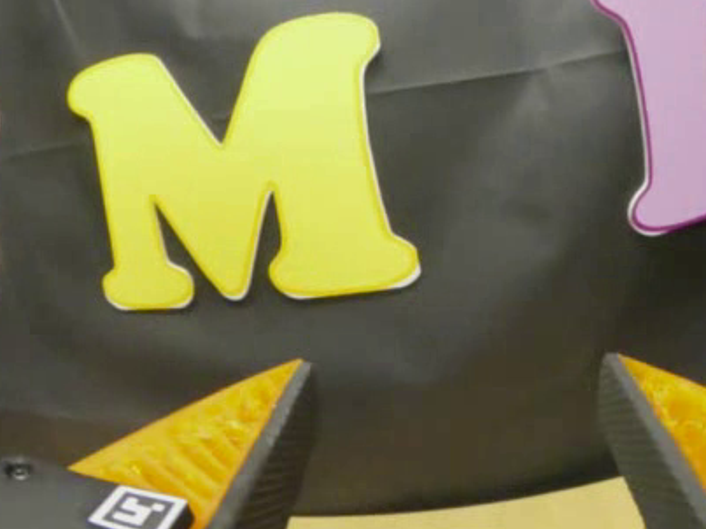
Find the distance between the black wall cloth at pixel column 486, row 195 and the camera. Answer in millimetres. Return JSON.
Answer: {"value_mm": 513}
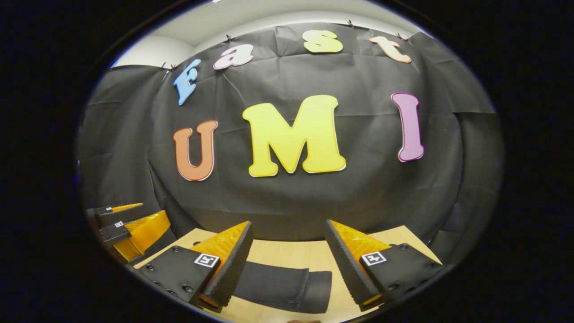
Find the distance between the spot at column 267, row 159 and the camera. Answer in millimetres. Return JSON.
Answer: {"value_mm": 507}
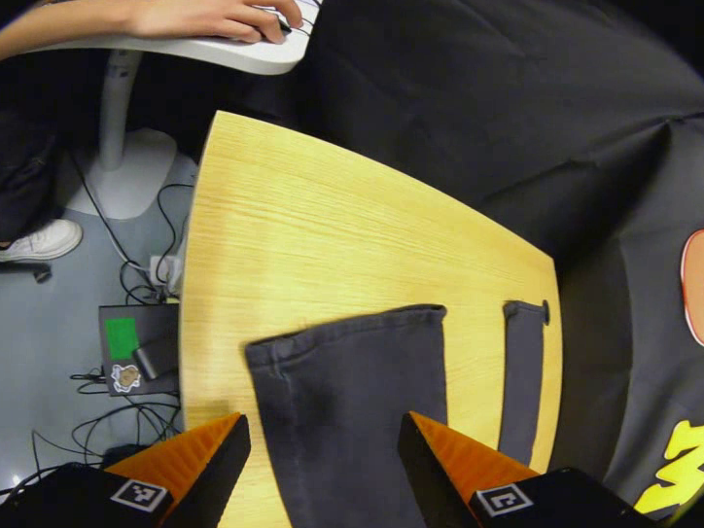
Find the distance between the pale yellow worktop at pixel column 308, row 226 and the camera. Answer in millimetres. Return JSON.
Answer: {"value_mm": 224}
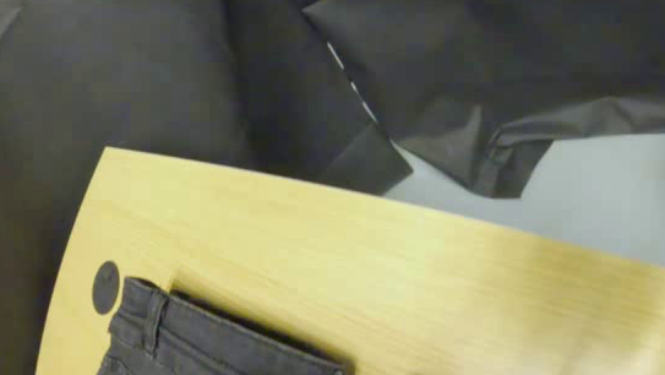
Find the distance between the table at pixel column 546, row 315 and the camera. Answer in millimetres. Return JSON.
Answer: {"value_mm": 126}
